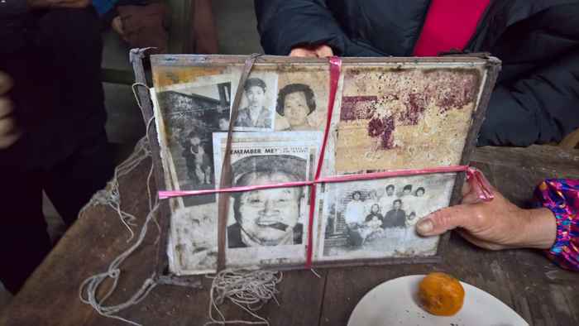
Query: The length of the black and white portrait photo at (380, 215) is what (millimeters)? Digits only.
Result: 151
Query: Looking at the black and white photo of man at (267, 203), how wide is it (millimeters)? Digits only.
Result: 101
Query: Tell me if the orange fruit is wider than 120 millimetres.
Result: No
Query: How big is the photograph of baby along its longest side (millimeters)? Digits only.
Result: 118
Query: From the image, estimate how long the pink ribbon at (340, 178) really is. Use millimeters. Digits only.
Result: 375
